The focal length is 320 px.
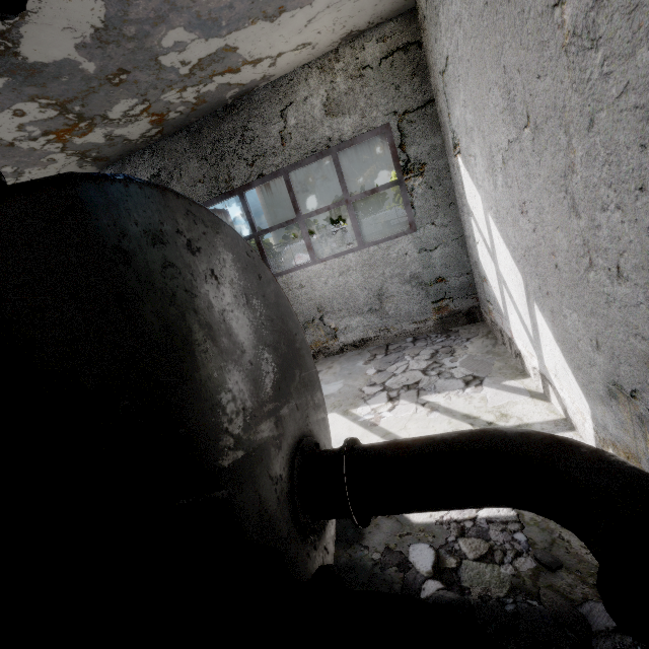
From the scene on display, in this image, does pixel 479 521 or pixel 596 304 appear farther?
pixel 479 521

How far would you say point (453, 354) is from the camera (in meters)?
6.89

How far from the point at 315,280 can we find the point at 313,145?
10.6 ft

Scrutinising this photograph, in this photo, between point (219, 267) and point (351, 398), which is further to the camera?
point (351, 398)

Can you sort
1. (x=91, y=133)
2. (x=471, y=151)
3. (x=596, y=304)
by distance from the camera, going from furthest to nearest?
1. (x=91, y=133)
2. (x=471, y=151)
3. (x=596, y=304)

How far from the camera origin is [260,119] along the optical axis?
784cm

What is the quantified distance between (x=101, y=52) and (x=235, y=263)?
205 inches

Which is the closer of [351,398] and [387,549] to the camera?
[387,549]

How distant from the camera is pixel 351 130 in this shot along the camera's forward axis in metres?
7.50

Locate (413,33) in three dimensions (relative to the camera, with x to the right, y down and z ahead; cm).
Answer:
(184, -602, 673)

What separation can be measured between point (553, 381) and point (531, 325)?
793mm

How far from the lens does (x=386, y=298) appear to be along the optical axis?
8.49 metres

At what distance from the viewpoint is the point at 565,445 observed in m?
2.21

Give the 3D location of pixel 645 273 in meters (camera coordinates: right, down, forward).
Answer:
(2.02, -0.32, 2.04)

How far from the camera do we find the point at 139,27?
16.1 ft

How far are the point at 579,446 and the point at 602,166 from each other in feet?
6.19

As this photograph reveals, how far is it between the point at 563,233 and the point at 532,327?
189cm

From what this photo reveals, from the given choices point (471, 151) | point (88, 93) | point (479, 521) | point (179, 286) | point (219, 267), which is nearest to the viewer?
point (179, 286)

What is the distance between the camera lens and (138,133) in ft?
25.7

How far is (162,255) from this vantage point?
1969mm

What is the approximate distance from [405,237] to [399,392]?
12.9 ft

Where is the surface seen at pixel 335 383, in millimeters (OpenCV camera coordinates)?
(244, 1360, 7438)

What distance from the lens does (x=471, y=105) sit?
15.2ft
